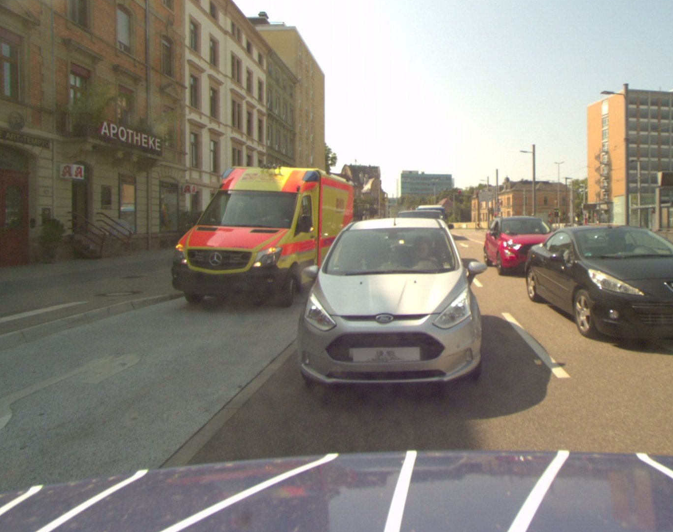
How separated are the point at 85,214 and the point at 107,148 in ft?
9.70

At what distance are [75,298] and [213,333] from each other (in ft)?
15.4

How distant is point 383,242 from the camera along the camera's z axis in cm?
526

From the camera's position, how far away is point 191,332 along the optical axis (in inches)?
283

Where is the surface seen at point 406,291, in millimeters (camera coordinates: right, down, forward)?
(711, 242, 4286)

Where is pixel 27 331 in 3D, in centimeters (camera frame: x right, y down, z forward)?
(-397, 82, 687)

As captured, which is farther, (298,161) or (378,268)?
(298,161)

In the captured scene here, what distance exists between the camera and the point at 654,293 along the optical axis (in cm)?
463

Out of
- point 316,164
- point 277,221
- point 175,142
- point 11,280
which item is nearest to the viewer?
point 277,221

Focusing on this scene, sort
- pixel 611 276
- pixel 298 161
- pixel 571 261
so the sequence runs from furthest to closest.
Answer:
pixel 298 161 → pixel 571 261 → pixel 611 276

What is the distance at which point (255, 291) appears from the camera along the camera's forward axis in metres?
7.62

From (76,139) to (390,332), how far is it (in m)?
18.2

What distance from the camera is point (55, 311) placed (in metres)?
8.44

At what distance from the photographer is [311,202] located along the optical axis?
949 centimetres

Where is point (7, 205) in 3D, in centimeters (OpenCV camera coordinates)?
(-1081, -214, 1725)

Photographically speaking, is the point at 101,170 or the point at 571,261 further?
the point at 101,170

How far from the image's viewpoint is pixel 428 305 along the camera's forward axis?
4028 mm

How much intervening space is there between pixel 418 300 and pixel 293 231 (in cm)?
469

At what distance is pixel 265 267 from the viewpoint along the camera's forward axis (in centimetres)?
783

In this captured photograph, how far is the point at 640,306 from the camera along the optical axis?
4626mm

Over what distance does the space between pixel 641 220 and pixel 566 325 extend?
138 ft

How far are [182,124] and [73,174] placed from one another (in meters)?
9.47

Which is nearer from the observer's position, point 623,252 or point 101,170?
point 623,252
